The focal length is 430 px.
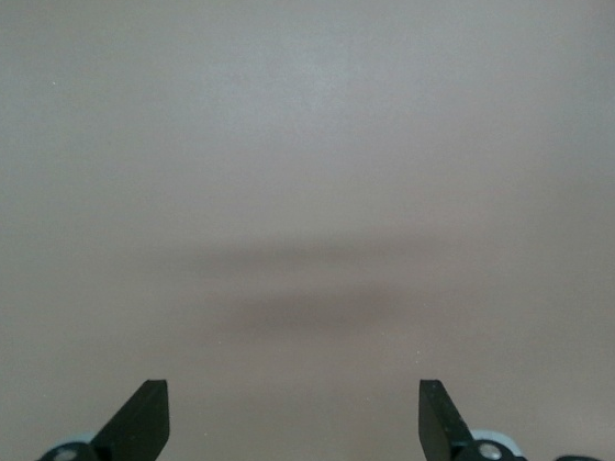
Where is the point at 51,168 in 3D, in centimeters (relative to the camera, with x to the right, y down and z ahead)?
(-33.8, -8.2, 56.7)

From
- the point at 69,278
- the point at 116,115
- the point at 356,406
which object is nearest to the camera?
the point at 116,115

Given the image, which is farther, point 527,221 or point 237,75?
point 527,221

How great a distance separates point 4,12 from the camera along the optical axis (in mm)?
526

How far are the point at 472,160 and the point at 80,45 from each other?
52.3 cm

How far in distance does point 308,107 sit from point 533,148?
30.6 cm

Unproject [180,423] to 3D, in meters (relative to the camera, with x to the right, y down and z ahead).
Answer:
(-0.191, 0.291, 0.649)

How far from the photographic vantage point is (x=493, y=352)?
2.039ft

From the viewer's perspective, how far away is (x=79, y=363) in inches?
24.75

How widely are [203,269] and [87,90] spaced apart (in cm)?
27.4

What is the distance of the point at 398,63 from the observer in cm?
53.4

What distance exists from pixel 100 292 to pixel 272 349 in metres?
0.255

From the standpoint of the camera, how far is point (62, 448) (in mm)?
108

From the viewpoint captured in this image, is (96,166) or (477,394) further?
(477,394)

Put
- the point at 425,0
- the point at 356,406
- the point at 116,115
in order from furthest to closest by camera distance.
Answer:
the point at 356,406, the point at 116,115, the point at 425,0

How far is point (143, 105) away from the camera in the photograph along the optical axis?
54.9cm

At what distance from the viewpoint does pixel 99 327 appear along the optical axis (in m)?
0.616

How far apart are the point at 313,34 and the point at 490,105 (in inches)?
9.70

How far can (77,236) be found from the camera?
587 mm

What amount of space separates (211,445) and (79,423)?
19.9cm

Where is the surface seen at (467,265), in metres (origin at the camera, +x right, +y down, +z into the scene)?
(0.226, 0.049, 0.593)

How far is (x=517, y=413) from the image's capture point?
64.2 centimetres
